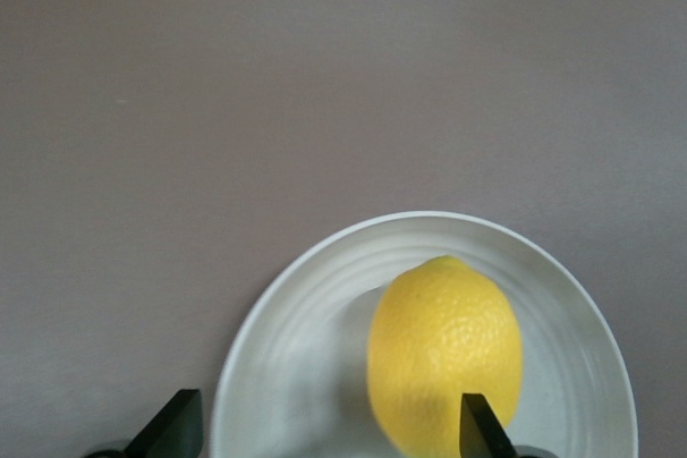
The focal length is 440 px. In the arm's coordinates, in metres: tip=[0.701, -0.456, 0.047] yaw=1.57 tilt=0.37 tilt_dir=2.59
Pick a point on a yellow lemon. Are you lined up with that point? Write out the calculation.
Yellow lemon: at (446, 355)
Spot straight below the gripper: (320, 401)
Gap right in the picture ~ 0.040 m
Gap up in the picture ~ 0.021 m
Picture right, in the arm's axes = (cos(yaw), sin(yaw)) = (cos(1.57), sin(1.57)) = (0.001, 1.000)
Picture up, in the arm's axes = (-sin(yaw), cos(yaw)) = (-1.000, 0.001)
Move = gap right * picture right + gap up * picture up = 0.040 * (0.001, 1.000) + 0.021 * (-1.000, 0.001) = (-0.021, 0.040) m
Target = tip + move = (0.701, -0.456) + (-0.021, 0.040) = (0.680, -0.416) m
Length of the move = sqrt((-0.021)**2 + 0.040**2) = 0.045 m
Lined up (within 0.02 m)? 0.045 >= 0.02, so no
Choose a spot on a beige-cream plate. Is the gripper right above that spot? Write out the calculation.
Beige-cream plate: at (288, 355)
Spot straight below the gripper: (320, 401)
Gap right in the picture ~ -0.015 m
Gap up in the picture ~ 0.021 m
Picture right, in the arm's axes = (cos(yaw), sin(yaw)) = (cos(1.57), sin(1.57)) = (0.001, 1.000)
Picture up, in the arm's axes = (-sin(yaw), cos(yaw)) = (-1.000, 0.001)
Move = gap right * picture right + gap up * picture up = -0.015 * (0.001, 1.000) + 0.021 * (-1.000, 0.001) = (-0.021, -0.015) m
Target = tip + move = (0.701, -0.456) + (-0.021, -0.015) = (0.680, -0.471) m
Length of the move = sqrt((-0.021)**2 + (-0.015)**2) = 0.026 m
Lined up (within 0.02 m)? 0.026 >= 0.02, so no
